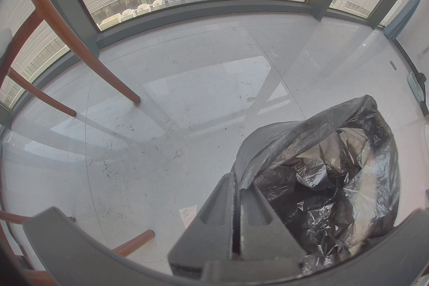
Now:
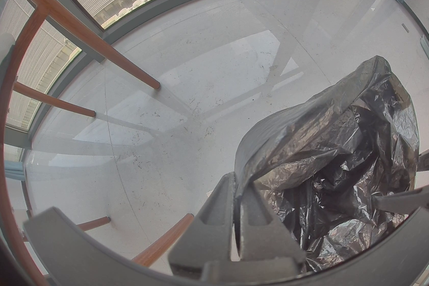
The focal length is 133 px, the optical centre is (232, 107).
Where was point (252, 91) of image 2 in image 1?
[226, 120]
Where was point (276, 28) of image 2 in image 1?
[262, 60]
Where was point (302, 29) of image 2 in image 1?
[286, 63]
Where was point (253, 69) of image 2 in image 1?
[231, 98]
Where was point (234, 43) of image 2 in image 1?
[218, 70]
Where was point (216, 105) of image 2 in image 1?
[189, 129]
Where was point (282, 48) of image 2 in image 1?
[263, 80]
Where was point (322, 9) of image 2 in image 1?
[311, 45]
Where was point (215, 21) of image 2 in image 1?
[205, 44]
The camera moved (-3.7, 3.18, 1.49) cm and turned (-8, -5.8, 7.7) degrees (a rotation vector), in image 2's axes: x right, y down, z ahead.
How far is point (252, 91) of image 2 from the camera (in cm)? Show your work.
Match in image 1: (226, 120)
Lens distortion: small
With the camera's turn undone = (226, 120) rotated by (8, 5.8, -7.7) degrees = (240, 101)
Parallax in x = 240 - 252 = -12 px
Pixels from centre = 240 - 232 = 8 px
Depth = (focal length * move right - pixels from centre * move ahead) / parallax = (133 * (-3.7) - 8 * 1.49) / (-12) = (-492.1 - 11.92) / (-12) = -504.02 / (-12) = 42.0 cm
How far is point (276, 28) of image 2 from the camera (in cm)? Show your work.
Match in image 1: (262, 60)
Lens distortion: too large to triangulate
Depth by eye: about 50.5 cm
